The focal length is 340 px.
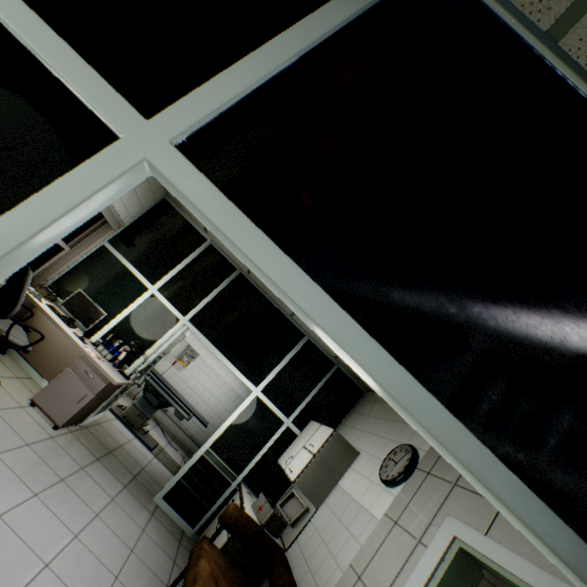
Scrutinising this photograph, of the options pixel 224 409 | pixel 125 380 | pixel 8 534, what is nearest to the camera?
pixel 8 534

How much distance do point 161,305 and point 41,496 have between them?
2924mm

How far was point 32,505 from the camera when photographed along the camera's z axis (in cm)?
273

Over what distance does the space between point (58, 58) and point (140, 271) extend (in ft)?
16.4

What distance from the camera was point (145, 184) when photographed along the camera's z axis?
522 cm

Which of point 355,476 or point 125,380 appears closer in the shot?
point 355,476

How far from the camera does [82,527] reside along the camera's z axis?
9.84 ft

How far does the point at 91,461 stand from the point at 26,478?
124cm

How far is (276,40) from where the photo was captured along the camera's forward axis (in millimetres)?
942

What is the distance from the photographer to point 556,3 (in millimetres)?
1110

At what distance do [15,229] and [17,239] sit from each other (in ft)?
0.08

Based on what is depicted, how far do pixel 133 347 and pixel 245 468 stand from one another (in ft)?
7.93

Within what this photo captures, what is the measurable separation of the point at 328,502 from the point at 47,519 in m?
2.72

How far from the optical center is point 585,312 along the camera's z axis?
0.94m

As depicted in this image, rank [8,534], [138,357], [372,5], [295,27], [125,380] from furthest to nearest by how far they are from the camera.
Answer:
[138,357], [125,380], [8,534], [372,5], [295,27]

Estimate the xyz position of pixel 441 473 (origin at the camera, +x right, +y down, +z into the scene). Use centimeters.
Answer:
(121, 149, 274)

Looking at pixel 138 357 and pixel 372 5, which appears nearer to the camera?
pixel 372 5

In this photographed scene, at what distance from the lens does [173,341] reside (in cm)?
524

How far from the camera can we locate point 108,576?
275 cm

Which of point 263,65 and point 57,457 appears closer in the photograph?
point 263,65

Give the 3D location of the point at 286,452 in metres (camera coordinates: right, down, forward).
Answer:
(-0.11, 2.38, 4.96)

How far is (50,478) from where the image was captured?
3.19 m

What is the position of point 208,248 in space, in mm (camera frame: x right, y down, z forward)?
(-1452, -762, 5737)
